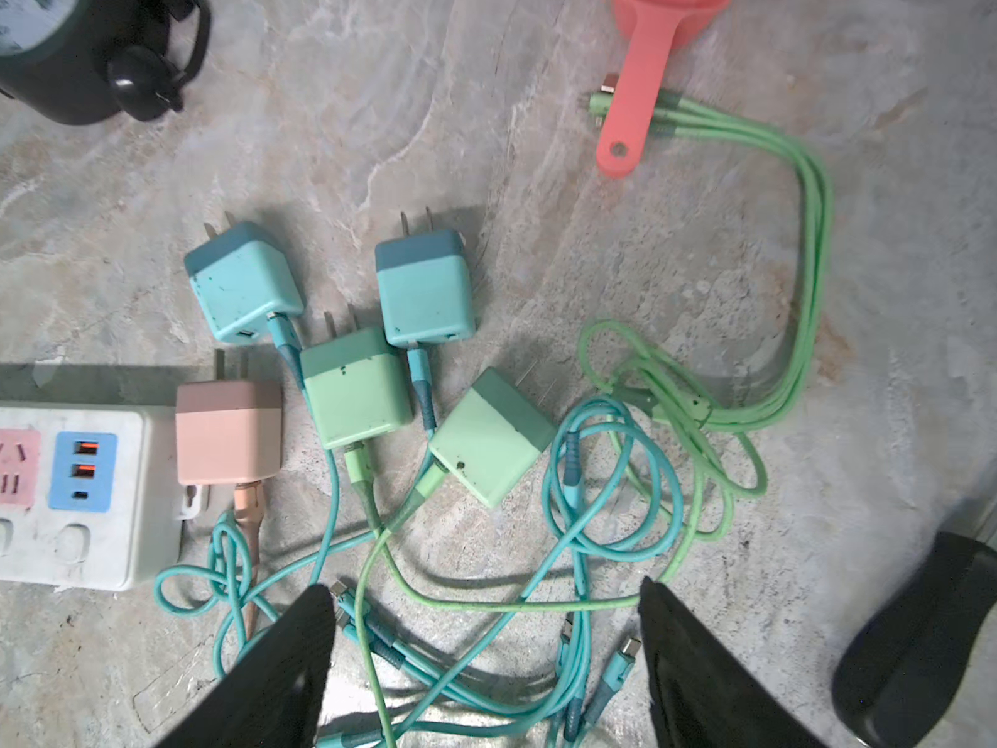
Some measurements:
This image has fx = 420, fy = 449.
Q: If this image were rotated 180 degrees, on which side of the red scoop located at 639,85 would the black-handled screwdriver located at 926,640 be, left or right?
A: left
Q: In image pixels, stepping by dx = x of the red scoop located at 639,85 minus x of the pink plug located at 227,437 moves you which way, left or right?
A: right
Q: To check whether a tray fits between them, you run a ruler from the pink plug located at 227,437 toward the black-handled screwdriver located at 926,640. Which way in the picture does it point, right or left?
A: right
